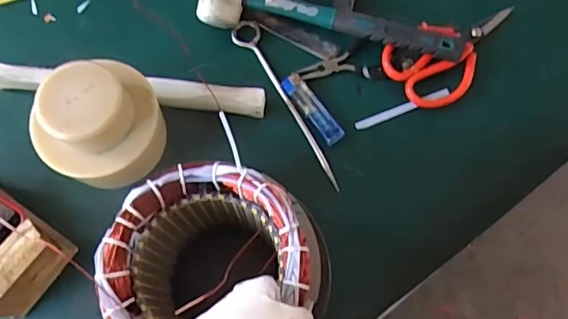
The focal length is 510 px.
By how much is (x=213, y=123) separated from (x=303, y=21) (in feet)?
0.489

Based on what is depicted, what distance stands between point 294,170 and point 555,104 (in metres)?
0.285

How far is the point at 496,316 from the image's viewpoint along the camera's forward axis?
1172 mm

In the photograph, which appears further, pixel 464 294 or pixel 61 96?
pixel 464 294

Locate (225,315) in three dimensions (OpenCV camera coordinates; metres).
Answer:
(-0.036, 0.095, 0.312)

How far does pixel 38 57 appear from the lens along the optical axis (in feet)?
1.884

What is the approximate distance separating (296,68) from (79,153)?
24.6 cm

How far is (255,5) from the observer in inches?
21.70

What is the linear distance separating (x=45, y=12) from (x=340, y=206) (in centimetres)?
40.6

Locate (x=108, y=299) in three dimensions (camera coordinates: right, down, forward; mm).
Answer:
(-114, 91, 332)

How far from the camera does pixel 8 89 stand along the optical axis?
1.861 ft

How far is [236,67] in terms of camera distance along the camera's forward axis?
558mm

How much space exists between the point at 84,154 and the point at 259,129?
7.09 inches

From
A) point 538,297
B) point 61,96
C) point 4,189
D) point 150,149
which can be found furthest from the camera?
point 538,297

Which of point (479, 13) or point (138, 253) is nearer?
point (138, 253)

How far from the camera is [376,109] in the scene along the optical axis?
0.547m

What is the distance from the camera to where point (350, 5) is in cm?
56.2

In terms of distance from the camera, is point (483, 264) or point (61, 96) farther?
point (483, 264)

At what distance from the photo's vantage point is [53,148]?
1.470 feet

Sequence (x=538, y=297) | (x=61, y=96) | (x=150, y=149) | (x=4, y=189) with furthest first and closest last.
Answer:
(x=538, y=297) → (x=4, y=189) → (x=150, y=149) → (x=61, y=96)

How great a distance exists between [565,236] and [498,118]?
815 mm

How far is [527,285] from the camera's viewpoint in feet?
3.883

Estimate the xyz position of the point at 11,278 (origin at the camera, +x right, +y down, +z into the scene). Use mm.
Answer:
(-234, 103, 439)
